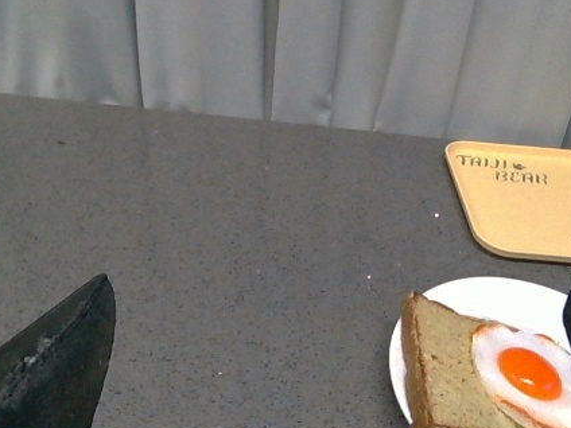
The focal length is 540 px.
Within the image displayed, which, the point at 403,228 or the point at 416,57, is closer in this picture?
the point at 403,228

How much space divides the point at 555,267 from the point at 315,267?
239mm

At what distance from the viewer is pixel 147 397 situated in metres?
0.376

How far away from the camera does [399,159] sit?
68.9cm

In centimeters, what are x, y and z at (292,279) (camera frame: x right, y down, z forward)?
(0.7, 5.9, 48.7)

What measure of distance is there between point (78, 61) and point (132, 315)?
1.466 ft

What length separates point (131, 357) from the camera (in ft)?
1.328

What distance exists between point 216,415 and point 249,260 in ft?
0.545

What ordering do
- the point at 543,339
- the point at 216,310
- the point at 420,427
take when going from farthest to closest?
the point at 216,310
the point at 543,339
the point at 420,427

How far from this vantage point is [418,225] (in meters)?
0.571

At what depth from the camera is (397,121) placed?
0.724 meters

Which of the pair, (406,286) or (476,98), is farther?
(476,98)

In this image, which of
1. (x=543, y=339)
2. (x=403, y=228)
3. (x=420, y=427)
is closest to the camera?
(x=420, y=427)

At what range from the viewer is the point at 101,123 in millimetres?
728

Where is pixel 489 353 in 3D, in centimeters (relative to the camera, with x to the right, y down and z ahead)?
(14.4, 9.8, 38.0)

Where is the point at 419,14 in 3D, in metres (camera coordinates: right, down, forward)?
(0.160, -0.239, 0.634)

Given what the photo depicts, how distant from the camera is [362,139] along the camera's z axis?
28.80 inches

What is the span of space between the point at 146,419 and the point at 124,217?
242 mm

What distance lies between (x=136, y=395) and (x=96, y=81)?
52.2 centimetres

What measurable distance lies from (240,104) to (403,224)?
0.988 feet

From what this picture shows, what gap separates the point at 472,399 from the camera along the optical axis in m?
0.347

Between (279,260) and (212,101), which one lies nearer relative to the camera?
(279,260)

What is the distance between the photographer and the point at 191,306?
452 mm
